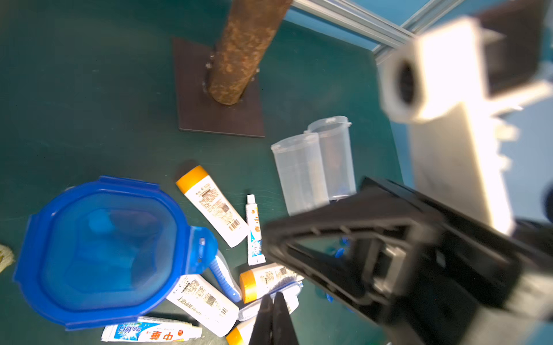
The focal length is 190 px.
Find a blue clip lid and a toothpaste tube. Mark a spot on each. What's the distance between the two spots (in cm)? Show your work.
Blue clip lid: at (81, 293), depth: about 11.3 cm
Toothpaste tube: at (150, 328), depth: about 23.3 cm
Offset in the image plane: about 10.6 cm
Depth offset = 23.3 - 11.3 = 12.0 cm
Total distance = sqrt(offset in the image plane^2 + depth offset^2) = sqrt(10.6^2 + 12.0^2) = 16.0 cm
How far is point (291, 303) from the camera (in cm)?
31.1
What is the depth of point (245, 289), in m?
0.278
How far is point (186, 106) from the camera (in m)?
0.291
